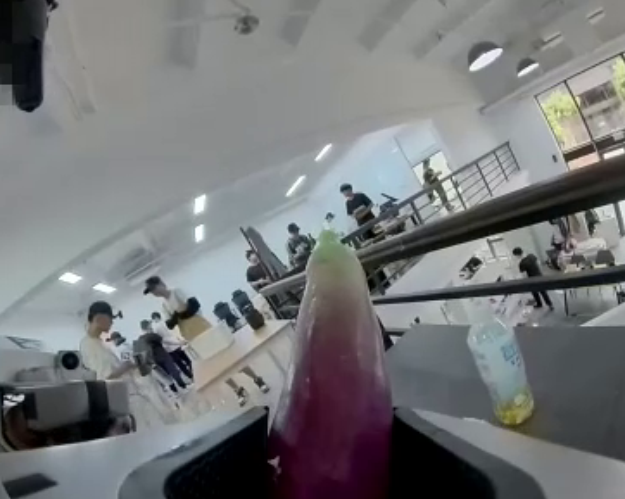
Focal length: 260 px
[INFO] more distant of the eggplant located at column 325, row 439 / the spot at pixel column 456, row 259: The spot at pixel column 456, row 259.
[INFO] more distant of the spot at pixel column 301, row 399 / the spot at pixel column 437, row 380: The spot at pixel column 437, row 380.
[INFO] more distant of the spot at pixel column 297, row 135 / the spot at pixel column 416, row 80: The spot at pixel column 416, row 80.
